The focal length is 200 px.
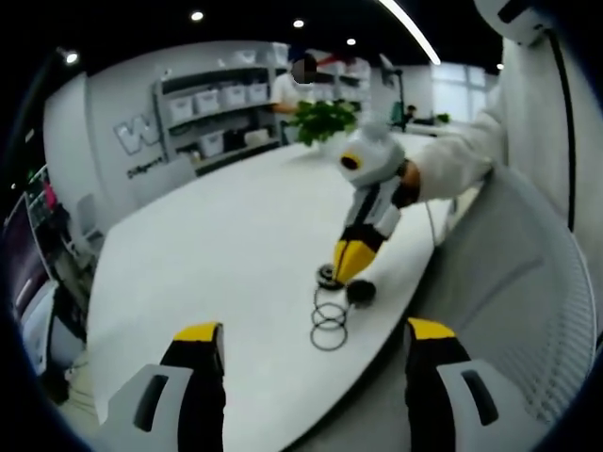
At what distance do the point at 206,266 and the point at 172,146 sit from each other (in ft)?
8.147

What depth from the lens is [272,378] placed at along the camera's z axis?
0.179m

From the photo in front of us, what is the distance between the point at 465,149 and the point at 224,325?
1.442 ft

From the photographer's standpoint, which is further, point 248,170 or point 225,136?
point 225,136

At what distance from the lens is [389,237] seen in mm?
205

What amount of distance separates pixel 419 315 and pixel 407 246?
14.1cm

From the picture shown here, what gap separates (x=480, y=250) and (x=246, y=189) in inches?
27.72

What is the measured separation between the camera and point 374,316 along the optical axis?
0.233 metres

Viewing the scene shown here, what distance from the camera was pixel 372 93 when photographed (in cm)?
385.4

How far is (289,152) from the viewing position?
1.197 m

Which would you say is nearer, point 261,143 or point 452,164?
point 452,164

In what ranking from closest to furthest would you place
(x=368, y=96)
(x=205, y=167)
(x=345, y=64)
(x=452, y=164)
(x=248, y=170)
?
(x=452, y=164) < (x=248, y=170) < (x=205, y=167) < (x=345, y=64) < (x=368, y=96)

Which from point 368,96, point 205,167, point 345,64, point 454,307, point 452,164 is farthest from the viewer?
point 368,96

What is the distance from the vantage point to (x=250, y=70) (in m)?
1.799

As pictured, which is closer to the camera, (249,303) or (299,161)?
(249,303)

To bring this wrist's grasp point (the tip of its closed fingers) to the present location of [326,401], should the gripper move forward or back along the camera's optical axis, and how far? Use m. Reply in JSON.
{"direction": "forward", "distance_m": 0.036}

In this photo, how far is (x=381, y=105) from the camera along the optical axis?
3.899 m

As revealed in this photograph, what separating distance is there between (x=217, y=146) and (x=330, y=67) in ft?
8.215

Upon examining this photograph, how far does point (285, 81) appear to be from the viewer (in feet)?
4.798

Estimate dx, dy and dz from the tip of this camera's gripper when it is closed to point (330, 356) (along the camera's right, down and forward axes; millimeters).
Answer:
(21, 85, 82)

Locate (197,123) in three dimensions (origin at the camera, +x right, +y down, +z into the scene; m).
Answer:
(-1.461, -1.411, 2.054)

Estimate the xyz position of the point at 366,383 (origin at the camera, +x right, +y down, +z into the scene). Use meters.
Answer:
(0.067, 0.176, 0.176)

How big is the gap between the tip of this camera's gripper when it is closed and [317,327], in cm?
13.4

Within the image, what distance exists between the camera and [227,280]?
0.322m

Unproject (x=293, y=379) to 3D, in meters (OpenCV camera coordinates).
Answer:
(-0.017, 0.163, 0.178)

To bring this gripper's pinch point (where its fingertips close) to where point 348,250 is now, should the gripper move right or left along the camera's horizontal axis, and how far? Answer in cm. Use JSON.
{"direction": "right", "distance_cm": 3.8}

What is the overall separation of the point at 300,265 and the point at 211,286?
16.2 centimetres
